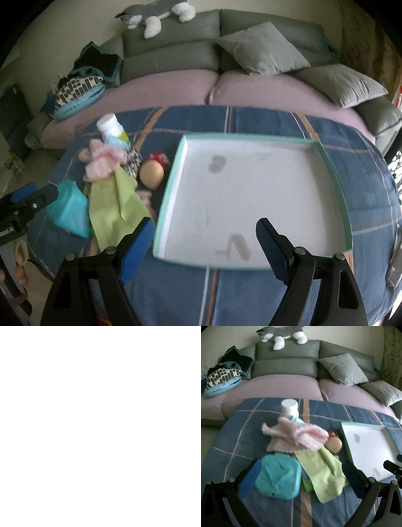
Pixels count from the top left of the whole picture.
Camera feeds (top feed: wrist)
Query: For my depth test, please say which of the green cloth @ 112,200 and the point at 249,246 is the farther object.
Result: the green cloth @ 112,200
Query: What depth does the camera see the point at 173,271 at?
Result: 18.0 centimeters
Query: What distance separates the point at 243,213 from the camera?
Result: 22.5 centimeters
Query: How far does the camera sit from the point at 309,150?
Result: 27.8 centimeters
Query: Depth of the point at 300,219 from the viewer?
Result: 20.1 centimeters
